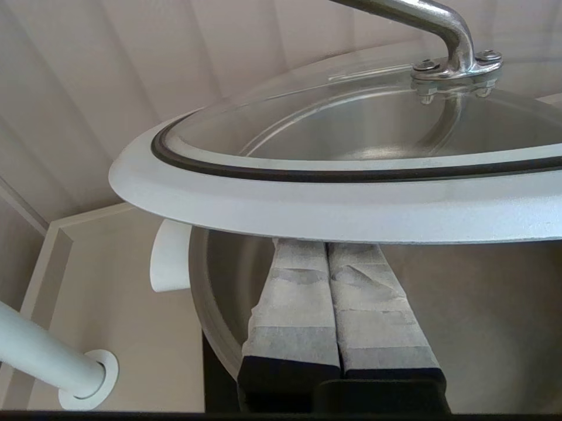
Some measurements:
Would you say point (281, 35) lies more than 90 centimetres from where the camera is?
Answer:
Nope.
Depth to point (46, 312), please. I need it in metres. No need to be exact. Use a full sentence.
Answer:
Point (46, 312) is at a depth of 0.41 metres.
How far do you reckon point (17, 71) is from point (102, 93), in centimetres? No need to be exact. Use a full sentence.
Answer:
Point (17, 71) and point (102, 93) are 8 centimetres apart.
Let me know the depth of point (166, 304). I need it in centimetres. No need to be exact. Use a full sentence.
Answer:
Seen from the camera, point (166, 304) lies at a depth of 40 centimetres.
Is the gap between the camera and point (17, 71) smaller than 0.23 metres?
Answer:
Nope.
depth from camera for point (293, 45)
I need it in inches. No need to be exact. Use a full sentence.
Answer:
From the lens, point (293, 45) is about 16 inches away.
